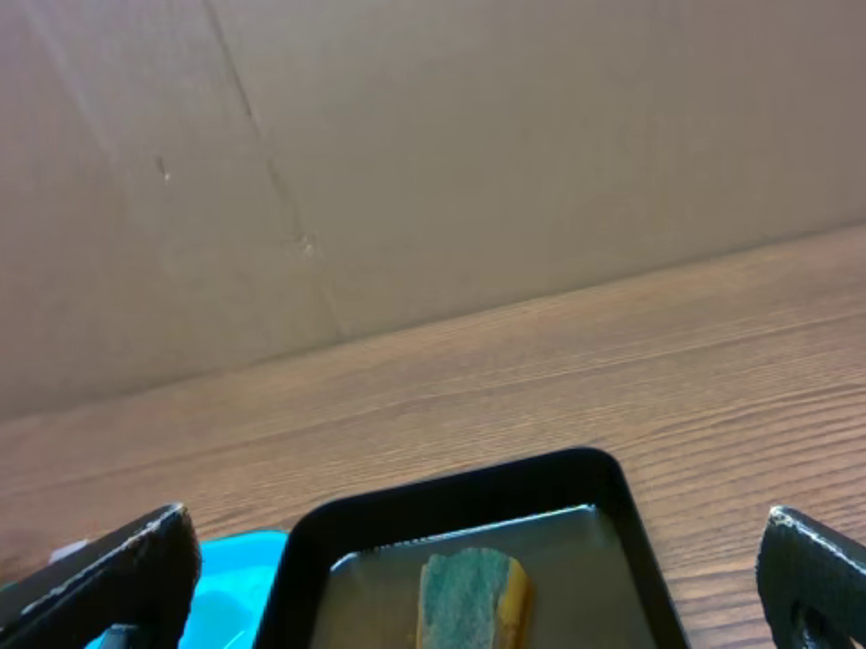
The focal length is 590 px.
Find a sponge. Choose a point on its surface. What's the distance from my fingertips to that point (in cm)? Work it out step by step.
Where the fingertips would meet: pixel (473, 537), depth ~ 9.5 cm
Sponge: pixel (473, 583), depth ~ 27.6 cm
Ahead = object depth - fingertip depth = 27.6 - 9.5 = 18.1 cm
Right of the fingertips ~ 0.0 cm
Down from the fingertips ~ 8.9 cm
Total distance = sqrt(ahead**2 + right**2 + down**2) = sqrt(18.1**2 + 0.0**2 + 8.9**2) = 20.2 cm
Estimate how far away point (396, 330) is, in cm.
64.1
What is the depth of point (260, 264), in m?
0.60
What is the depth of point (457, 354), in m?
0.56
